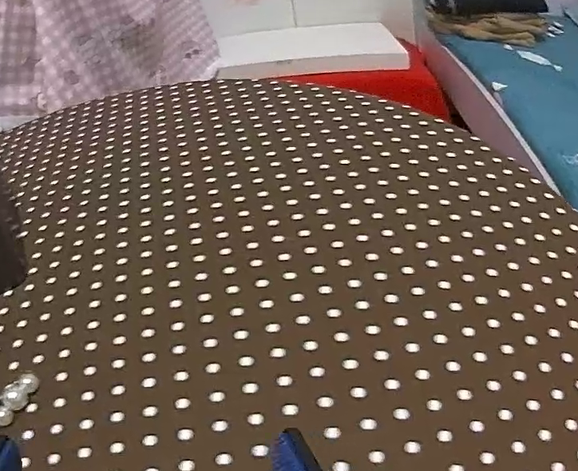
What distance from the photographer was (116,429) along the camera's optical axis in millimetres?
150

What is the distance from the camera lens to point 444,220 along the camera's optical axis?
0.727ft

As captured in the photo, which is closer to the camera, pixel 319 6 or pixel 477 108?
pixel 477 108

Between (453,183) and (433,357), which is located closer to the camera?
(433,357)

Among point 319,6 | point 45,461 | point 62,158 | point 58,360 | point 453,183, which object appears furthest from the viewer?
point 319,6

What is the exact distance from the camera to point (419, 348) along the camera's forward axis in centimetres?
17.0

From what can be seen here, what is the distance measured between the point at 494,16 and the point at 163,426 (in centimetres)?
136.6

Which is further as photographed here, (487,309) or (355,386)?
(487,309)

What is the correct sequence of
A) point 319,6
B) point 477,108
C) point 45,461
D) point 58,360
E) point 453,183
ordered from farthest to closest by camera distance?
point 319,6 > point 477,108 > point 453,183 > point 58,360 > point 45,461

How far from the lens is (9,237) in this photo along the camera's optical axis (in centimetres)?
20.5

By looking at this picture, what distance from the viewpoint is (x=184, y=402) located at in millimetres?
159

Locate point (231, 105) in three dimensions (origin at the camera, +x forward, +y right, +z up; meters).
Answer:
(0.330, -0.035, 0.089)

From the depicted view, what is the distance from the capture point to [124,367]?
0.171 meters

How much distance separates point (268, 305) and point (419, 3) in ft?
4.860

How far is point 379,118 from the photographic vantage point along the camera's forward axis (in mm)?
296

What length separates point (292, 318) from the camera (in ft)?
0.606

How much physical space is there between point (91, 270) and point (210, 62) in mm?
1145

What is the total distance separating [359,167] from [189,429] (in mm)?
161

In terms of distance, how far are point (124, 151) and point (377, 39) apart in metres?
1.196

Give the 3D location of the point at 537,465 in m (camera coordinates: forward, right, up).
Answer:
(0.133, 0.085, -0.065)

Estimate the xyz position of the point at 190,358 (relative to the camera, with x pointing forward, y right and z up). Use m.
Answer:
(0.172, -0.035, -0.044)

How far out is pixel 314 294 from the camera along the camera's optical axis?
0.193 meters

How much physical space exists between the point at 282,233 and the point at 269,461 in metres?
0.107
